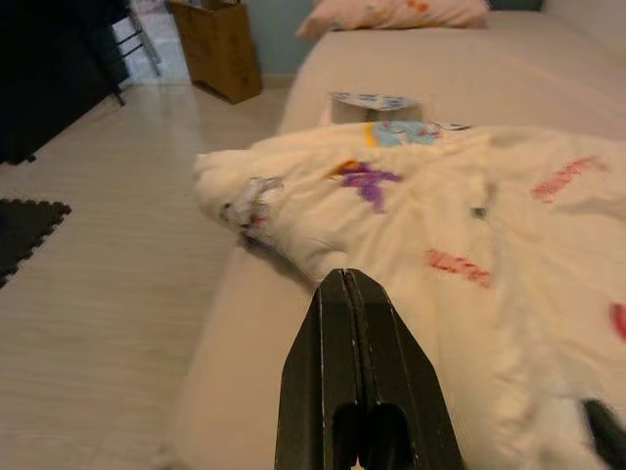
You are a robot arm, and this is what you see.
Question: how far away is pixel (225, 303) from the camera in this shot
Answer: 55.1 cm

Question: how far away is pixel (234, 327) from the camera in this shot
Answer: 51.7 cm

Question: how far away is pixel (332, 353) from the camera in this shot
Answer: 7.5 cm

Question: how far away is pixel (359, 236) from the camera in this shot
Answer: 47.8 cm

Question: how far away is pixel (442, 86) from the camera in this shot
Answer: 96.1 cm

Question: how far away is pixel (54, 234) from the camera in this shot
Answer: 126.1 cm

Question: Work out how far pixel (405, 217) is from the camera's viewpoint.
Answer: 50.6 cm

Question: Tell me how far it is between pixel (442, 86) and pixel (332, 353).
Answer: 100.9 cm

